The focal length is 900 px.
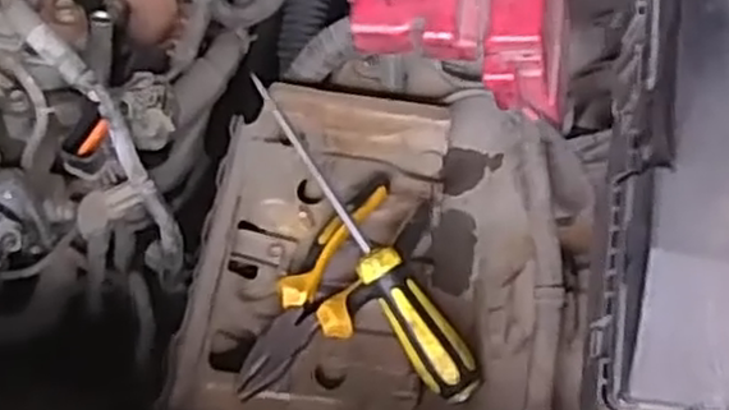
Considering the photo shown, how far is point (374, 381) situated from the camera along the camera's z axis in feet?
1.89

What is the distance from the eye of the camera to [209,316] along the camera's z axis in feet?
1.95

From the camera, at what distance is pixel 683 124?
38.4cm

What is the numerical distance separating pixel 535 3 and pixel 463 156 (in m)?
0.24

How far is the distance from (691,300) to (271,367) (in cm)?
28.1

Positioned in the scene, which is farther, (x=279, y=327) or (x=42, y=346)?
(x=42, y=346)

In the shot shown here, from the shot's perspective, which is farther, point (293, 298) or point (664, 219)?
point (293, 298)

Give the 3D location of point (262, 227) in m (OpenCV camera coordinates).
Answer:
(-0.070, 0.016, 0.628)

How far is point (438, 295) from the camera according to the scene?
60.8 centimetres

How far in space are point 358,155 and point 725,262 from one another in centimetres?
33.1

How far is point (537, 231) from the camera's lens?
1.697 feet

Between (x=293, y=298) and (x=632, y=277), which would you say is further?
(x=293, y=298)

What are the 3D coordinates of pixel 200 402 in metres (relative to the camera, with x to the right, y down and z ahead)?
(-0.101, 0.122, 0.565)

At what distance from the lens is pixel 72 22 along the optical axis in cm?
57.7

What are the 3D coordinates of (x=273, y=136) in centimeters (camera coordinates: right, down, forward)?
(-6.6, -5.0, 65.4)

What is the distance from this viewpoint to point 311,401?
0.57 metres

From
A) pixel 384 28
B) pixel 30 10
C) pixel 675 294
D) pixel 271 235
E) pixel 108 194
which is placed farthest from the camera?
pixel 271 235

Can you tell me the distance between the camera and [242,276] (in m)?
0.61

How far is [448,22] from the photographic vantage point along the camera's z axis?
437mm

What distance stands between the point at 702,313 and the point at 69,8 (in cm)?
42.3

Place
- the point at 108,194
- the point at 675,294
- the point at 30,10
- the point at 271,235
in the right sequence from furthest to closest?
1. the point at 271,235
2. the point at 108,194
3. the point at 30,10
4. the point at 675,294

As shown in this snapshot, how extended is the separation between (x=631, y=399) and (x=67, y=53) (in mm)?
339

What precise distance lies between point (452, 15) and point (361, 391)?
25.5 centimetres
